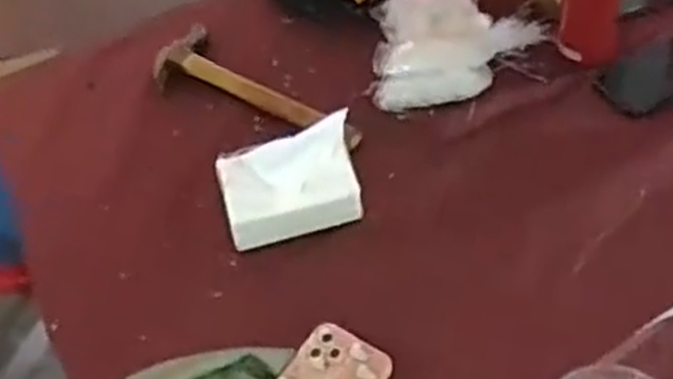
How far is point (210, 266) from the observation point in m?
0.90

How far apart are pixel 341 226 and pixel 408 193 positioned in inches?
2.95

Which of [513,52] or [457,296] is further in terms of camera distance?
[513,52]

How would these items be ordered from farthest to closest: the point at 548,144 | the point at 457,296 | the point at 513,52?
1. the point at 513,52
2. the point at 548,144
3. the point at 457,296

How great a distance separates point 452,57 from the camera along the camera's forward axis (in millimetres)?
937

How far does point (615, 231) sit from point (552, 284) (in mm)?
90

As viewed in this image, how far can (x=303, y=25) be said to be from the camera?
105.5 centimetres

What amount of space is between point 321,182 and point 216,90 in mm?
233

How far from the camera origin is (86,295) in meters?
0.90

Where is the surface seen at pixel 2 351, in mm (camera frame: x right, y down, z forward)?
(-555, 268, 1579)

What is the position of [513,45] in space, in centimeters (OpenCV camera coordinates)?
(20.7, -16.9, 100.8)

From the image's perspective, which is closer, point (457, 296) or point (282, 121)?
point (457, 296)

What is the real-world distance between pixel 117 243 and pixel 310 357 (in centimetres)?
26.9

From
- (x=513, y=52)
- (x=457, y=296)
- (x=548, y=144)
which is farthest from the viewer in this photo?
(x=513, y=52)

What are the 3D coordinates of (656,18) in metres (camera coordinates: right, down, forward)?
(0.383, -0.205, 1.009)

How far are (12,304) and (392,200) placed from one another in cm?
92.2

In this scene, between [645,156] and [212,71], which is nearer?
[645,156]

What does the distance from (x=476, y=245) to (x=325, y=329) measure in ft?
0.54

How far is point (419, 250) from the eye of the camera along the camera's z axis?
85.2 centimetres

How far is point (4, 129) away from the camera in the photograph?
3.402 ft

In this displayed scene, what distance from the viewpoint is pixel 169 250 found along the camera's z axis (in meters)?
0.93

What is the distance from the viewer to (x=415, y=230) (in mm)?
865

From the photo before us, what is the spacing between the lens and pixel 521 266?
81.5 centimetres
